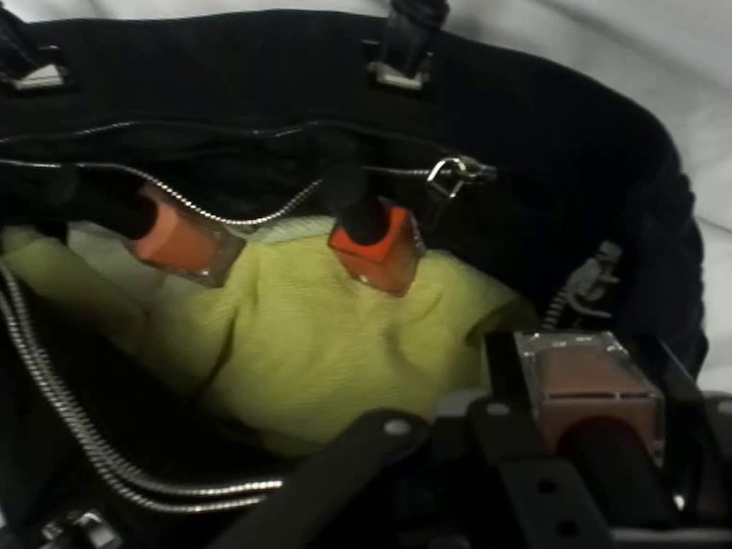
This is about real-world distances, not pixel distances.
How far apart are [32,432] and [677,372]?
206mm

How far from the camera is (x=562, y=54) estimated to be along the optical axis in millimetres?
280

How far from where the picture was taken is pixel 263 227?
0.989 ft

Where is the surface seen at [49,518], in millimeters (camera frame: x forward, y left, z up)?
(245, 104, -82)

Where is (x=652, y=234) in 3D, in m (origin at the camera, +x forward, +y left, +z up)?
(0.190, -0.082, 0.011)

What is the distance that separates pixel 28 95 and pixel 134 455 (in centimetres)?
13.6

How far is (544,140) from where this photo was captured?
0.228 meters

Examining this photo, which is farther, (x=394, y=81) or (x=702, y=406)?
(x=394, y=81)

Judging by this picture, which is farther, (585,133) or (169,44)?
(169,44)

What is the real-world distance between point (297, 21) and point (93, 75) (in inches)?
3.12

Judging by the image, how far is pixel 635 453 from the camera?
120mm

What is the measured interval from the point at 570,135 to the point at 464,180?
0.161ft

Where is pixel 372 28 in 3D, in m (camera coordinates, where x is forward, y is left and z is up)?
(0.234, -0.003, 0.082)

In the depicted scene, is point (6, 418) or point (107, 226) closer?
point (6, 418)

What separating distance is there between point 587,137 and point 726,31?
0.319 ft

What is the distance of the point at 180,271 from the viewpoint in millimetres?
305

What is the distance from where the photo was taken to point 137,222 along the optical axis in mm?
281

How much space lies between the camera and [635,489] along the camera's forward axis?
0.110m

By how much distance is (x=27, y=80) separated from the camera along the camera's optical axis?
10.30 inches

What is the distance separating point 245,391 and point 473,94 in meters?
0.165

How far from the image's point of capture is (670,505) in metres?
0.107

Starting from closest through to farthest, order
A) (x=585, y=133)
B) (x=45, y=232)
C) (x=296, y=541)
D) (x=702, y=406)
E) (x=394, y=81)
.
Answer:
(x=296, y=541) → (x=702, y=406) → (x=585, y=133) → (x=394, y=81) → (x=45, y=232)

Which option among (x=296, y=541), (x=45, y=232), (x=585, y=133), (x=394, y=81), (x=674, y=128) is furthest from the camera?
(x=45, y=232)
